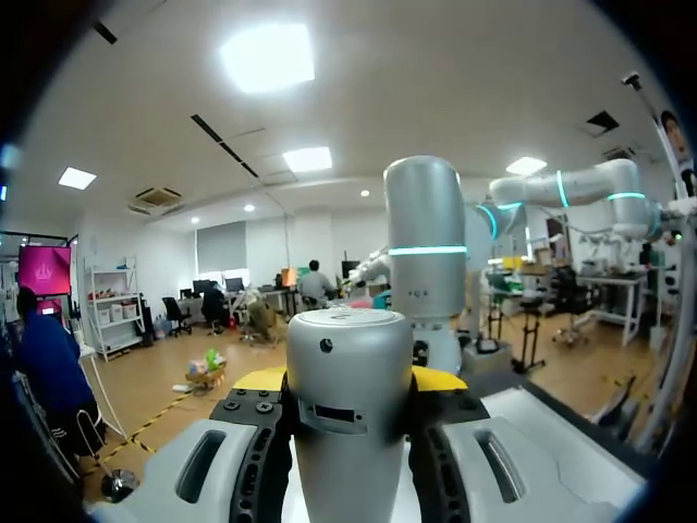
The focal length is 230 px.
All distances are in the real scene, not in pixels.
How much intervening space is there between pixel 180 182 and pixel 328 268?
3419mm

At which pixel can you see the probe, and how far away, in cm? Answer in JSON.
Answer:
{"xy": [349, 403], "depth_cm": 6.8}

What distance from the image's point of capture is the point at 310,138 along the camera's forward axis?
7.762 feet

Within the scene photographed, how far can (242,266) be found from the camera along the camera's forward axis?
478.9cm

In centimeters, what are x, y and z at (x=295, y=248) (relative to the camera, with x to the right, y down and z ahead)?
(-128.1, -45.8, 493.2)

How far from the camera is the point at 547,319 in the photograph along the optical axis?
2.613m

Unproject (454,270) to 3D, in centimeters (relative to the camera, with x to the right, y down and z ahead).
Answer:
(11.2, 0.1, 24.1)

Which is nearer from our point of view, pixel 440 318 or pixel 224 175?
pixel 440 318

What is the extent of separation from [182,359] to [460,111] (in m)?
4.776

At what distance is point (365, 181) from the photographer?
3736mm

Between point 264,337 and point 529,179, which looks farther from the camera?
point 264,337

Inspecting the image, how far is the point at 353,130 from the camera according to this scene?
227.9 centimetres

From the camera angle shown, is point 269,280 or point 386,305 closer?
point 386,305

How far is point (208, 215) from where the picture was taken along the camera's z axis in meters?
4.055

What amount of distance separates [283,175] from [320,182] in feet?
2.057

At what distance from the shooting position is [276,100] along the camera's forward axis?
5.115 feet

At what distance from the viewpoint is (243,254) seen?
4.797 meters

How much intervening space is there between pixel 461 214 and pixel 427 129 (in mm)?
2688
